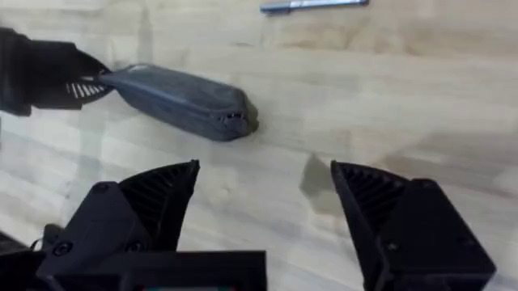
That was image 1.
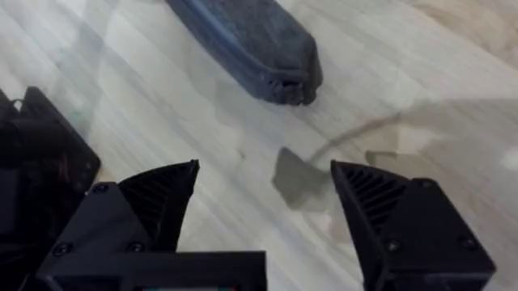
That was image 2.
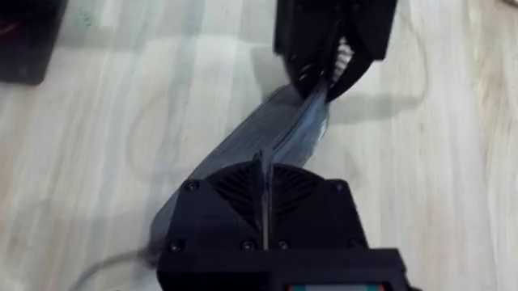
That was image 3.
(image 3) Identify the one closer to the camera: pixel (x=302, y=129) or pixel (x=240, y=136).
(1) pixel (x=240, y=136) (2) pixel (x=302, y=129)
2

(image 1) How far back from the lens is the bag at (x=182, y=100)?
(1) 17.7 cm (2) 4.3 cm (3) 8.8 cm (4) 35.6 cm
4

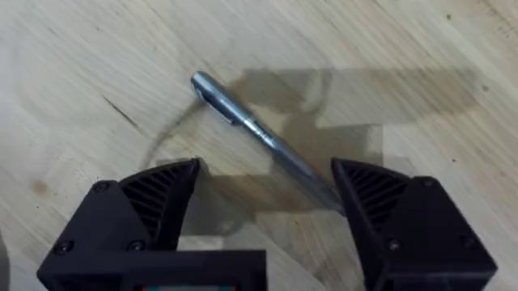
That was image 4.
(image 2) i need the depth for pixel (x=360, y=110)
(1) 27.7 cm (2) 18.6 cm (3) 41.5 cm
1

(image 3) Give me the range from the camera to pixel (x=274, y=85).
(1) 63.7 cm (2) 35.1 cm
2

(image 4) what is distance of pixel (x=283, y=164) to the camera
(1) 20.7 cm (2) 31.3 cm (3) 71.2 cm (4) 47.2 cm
1

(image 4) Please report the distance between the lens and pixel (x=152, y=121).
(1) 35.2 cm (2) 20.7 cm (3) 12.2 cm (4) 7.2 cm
2

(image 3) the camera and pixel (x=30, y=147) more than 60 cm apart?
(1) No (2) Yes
1

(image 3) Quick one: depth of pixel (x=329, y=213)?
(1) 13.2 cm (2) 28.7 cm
1

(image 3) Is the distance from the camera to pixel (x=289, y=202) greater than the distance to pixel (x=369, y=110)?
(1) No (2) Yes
1

